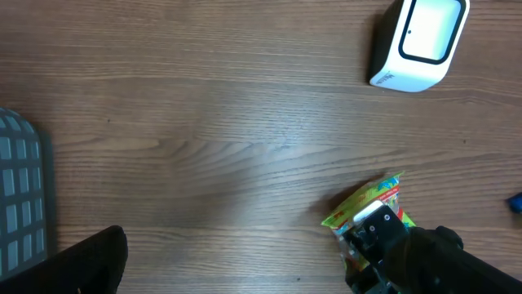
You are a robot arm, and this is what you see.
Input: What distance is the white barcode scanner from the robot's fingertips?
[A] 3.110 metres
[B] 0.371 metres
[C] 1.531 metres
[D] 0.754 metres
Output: [B]
